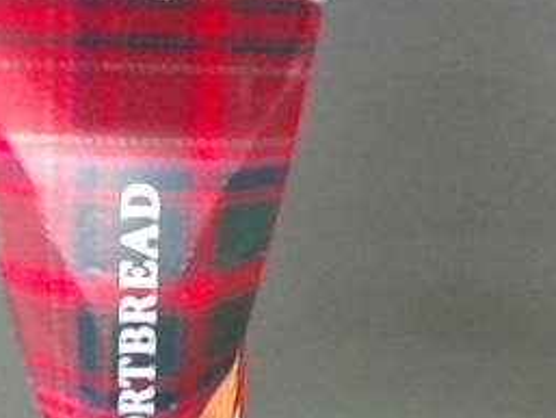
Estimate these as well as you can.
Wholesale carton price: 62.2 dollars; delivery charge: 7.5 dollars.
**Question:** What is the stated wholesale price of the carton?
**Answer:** 62.2 dollars

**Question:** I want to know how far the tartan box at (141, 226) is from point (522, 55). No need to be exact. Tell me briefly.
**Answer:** Straight line: 48 cm.

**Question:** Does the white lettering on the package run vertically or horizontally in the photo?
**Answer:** Vertically

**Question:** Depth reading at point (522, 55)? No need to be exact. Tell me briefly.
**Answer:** Roughly 54 cm.

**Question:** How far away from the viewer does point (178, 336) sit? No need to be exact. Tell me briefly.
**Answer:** 10 cm or so.

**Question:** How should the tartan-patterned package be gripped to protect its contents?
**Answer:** Gently, without crushing it

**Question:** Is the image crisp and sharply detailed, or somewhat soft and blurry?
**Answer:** Somewhat soft and blurry

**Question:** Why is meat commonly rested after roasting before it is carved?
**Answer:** Resting helps the meat retain its juices when it is cut.

